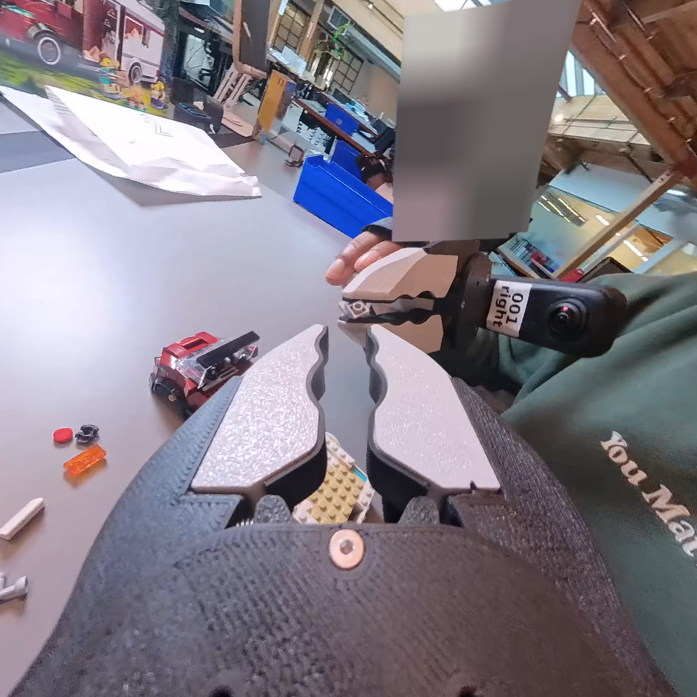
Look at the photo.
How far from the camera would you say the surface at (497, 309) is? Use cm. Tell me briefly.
Roughly 23.1 cm.
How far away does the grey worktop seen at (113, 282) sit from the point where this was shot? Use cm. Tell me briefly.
Somewhere near 25.1 cm.
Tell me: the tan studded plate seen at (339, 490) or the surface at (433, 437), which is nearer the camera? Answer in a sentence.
The nearer one is the surface at (433, 437).
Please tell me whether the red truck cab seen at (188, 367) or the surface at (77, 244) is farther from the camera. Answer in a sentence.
The surface at (77, 244) is further.
